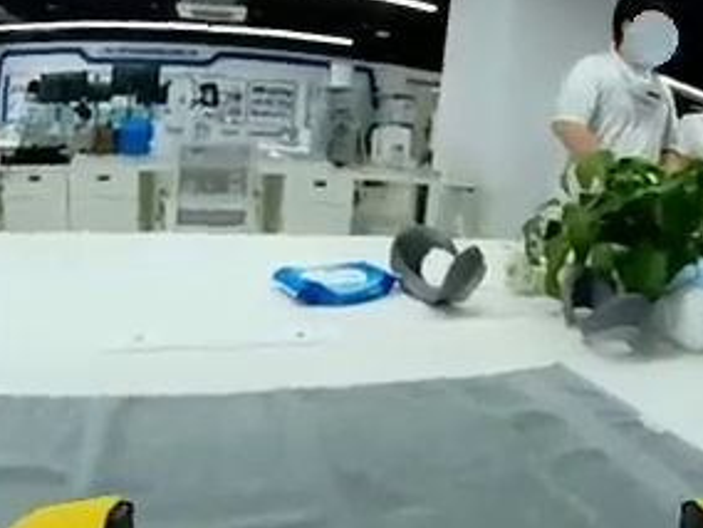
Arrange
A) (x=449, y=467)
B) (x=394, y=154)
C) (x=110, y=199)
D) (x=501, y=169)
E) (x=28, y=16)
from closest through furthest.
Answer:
1. (x=449, y=467)
2. (x=110, y=199)
3. (x=501, y=169)
4. (x=394, y=154)
5. (x=28, y=16)

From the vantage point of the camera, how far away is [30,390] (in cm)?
43.0

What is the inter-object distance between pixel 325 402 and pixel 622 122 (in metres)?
1.61

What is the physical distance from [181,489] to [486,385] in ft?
1.11

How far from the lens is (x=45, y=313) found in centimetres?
61.8

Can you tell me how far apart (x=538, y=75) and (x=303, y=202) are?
70.53 inches

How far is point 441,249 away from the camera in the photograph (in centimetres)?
94.1

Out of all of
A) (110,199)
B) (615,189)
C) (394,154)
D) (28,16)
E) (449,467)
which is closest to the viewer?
(449,467)

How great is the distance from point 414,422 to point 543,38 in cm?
343.5

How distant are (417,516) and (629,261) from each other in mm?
546

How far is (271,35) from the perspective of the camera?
5.89m

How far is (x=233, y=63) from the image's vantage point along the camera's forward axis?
582.4cm

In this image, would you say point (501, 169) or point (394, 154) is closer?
point (501, 169)

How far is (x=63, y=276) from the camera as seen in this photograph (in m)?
0.77

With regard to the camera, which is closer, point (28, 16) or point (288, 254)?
point (288, 254)

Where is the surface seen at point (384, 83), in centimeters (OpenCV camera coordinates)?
(34.3, -206.5, 574.5)

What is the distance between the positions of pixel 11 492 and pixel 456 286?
2.091 feet

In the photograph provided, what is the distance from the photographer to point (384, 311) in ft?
2.52

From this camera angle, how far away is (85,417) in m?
0.41

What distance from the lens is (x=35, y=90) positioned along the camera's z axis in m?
4.98

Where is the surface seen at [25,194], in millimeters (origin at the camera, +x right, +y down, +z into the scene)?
(-1774, -368, 2418)

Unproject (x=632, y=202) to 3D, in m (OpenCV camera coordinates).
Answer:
(0.416, -0.095, 0.698)

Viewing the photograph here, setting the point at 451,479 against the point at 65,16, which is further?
the point at 65,16
